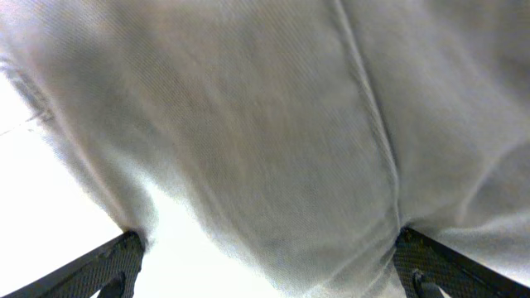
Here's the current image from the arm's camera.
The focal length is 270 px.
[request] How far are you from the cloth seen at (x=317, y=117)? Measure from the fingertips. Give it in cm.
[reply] 5.0
